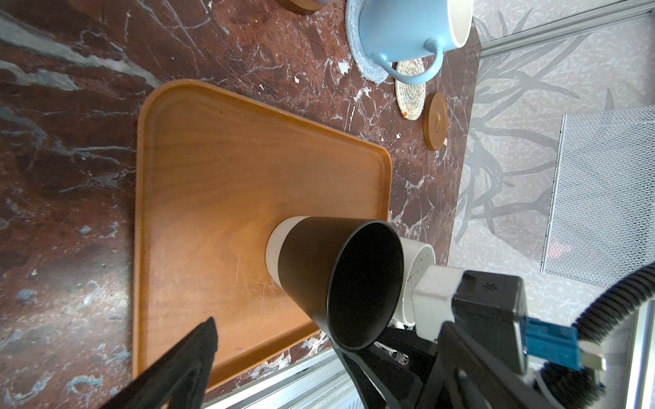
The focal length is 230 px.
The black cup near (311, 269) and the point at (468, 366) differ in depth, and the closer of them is the point at (468, 366).
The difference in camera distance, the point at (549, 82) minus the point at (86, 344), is 49 cm.
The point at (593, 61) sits 58 cm from the camera.
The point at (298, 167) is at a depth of 24 cm.
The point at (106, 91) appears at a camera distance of 14 cm.
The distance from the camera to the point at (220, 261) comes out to 19 cm.
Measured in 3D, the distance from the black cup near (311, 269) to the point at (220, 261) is 8 cm.
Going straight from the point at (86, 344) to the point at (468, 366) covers 21 cm.
